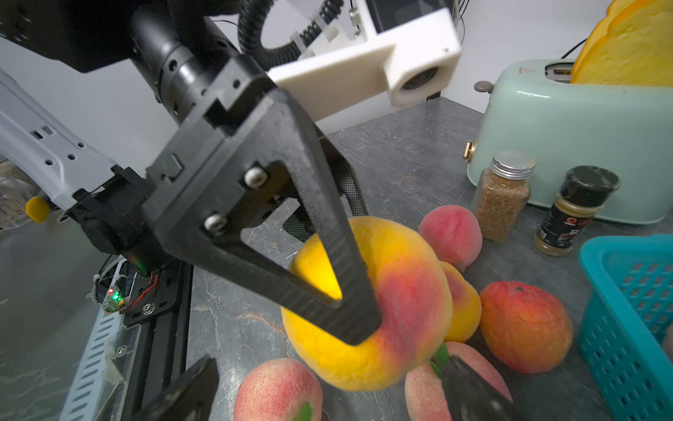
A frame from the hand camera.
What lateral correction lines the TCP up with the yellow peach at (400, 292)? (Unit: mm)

27 to the right

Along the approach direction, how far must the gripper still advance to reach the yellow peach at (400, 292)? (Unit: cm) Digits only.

0.5

